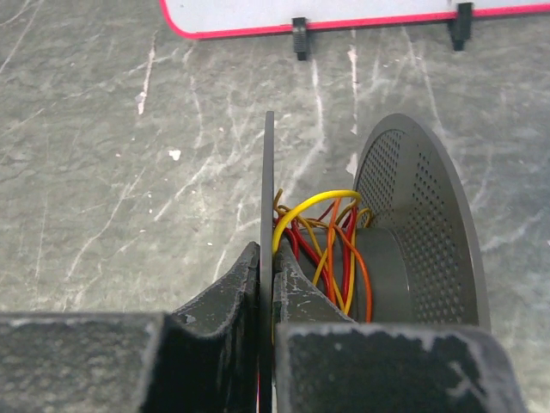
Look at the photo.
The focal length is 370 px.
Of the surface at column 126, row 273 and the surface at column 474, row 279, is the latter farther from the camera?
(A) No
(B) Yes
A
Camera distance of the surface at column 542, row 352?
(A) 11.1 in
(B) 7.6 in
A
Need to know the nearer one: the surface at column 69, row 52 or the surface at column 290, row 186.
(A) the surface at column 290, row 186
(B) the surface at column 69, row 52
A
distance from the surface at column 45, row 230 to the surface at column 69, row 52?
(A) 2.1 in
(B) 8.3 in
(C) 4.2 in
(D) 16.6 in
B
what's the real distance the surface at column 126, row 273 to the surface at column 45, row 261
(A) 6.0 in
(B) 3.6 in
B
